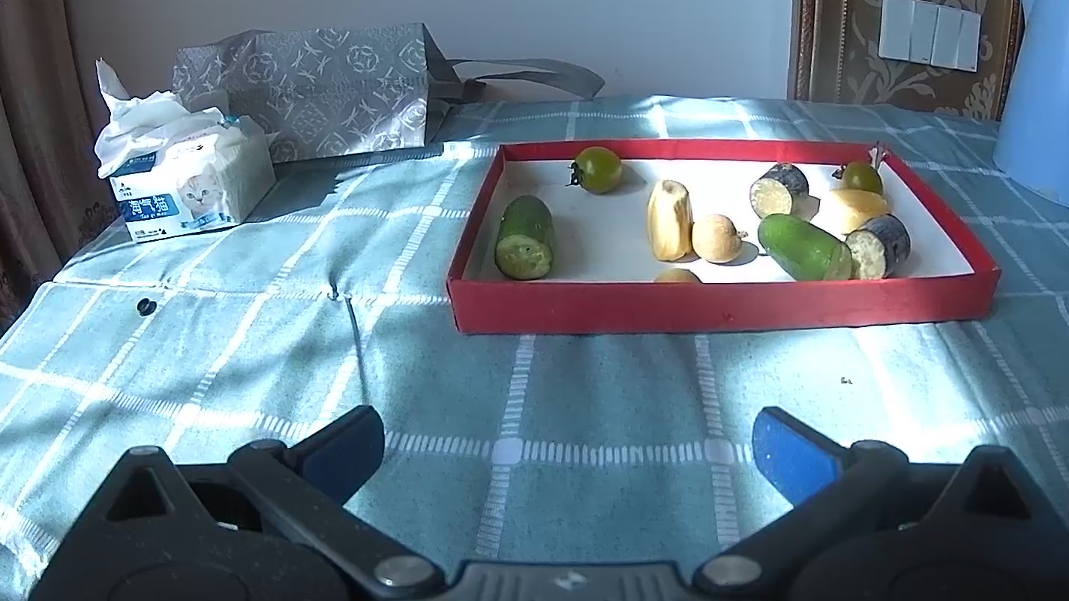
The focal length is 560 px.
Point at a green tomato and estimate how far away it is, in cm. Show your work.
Location: (596, 169)
Edges: (571, 168), (621, 171)
Size in pixels = √((621 - 571)² + (171 - 168)²) = 50 px
Physical size ≈ 3.7 cm
Depth = focal length · physical size / size in pixels = 560 · 3.7 / 50 = 41.4 cm
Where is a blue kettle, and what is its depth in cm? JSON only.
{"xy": [1038, 155], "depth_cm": 40.3}
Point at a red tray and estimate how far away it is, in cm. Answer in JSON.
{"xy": [580, 287], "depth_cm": 26.6}
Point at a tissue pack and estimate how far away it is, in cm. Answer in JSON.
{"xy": [205, 182], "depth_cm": 37.9}
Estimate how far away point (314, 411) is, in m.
0.244
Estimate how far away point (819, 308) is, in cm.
26.6
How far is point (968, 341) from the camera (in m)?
0.258
